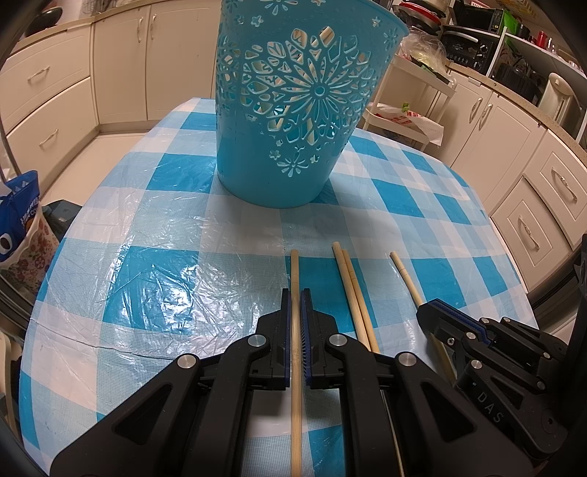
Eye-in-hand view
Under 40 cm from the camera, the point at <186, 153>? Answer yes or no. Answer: Yes
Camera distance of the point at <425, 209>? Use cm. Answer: 24.4 cm
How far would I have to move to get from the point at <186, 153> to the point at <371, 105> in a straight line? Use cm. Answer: 87.6 cm
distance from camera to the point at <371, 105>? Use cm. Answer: 79.0 cm
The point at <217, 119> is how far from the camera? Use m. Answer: 0.142 m
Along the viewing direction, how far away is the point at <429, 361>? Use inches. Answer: 4.8 in
